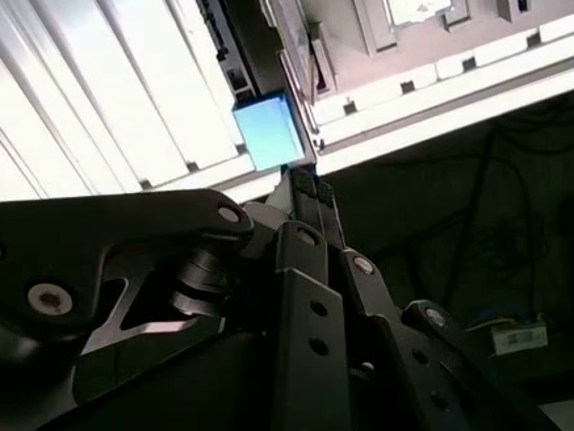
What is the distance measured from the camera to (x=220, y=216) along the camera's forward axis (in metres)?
0.113

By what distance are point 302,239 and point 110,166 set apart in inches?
11.55

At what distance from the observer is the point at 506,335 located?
1.542 metres

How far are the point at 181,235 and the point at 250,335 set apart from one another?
2.4cm

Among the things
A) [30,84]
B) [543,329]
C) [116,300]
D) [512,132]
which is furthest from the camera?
[543,329]

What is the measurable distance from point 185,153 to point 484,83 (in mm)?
208

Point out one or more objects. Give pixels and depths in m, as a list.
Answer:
- disk (268, 133): 0.197 m
- grey holder tray (481, 38): 0.324 m

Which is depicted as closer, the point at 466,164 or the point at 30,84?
the point at 30,84

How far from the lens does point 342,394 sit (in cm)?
7.7

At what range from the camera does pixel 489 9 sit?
0.313 meters

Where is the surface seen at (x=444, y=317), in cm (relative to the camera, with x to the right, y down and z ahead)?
(3.8, 2.5, 12.5)

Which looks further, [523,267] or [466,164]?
[523,267]

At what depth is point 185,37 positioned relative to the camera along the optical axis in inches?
13.15

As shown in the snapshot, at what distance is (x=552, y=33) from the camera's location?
32.9cm

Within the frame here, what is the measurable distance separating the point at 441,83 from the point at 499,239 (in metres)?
1.137

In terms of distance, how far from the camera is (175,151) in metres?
0.374

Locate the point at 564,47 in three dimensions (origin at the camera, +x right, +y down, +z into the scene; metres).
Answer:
(0.174, -0.105, 0.334)

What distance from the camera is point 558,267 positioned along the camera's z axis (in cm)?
142.3
